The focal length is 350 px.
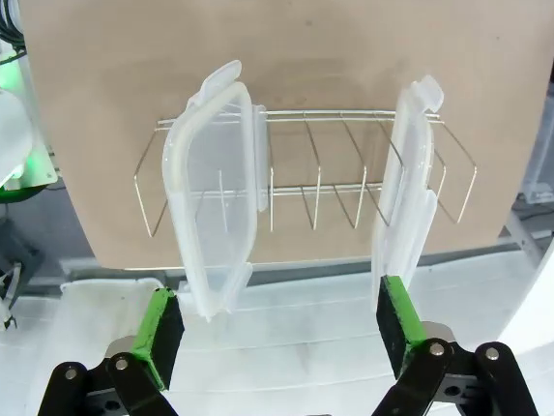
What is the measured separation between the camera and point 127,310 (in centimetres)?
159.1

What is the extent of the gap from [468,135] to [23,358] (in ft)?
6.427

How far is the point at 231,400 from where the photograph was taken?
127.5 cm

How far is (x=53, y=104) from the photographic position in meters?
0.317

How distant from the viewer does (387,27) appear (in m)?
0.299

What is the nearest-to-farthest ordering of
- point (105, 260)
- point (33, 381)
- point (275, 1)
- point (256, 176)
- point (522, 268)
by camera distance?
point (275, 1) < point (256, 176) < point (105, 260) < point (33, 381) < point (522, 268)

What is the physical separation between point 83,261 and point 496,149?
6.118ft

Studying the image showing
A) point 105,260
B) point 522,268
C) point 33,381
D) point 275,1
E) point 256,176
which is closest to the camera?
point 275,1

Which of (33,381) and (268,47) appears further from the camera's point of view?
(33,381)

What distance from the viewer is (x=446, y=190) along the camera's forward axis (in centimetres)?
41.1

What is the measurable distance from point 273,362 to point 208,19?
1.389m

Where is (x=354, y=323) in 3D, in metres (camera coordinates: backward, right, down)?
(-1.505, 0.348, 0.523)

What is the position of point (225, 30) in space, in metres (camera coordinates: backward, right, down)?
(-0.296, -0.049, -0.165)

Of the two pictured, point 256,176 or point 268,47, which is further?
point 256,176

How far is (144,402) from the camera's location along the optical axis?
0.077 meters

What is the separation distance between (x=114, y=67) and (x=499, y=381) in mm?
371

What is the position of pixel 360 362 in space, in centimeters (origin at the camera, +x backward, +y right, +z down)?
(-136.5, 34.9, 65.5)

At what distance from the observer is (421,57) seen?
316mm

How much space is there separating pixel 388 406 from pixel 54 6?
0.399 meters

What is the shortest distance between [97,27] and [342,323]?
1.498 meters

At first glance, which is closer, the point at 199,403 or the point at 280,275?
the point at 199,403

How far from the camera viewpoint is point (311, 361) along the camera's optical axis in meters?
1.393

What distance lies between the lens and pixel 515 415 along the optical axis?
62 millimetres
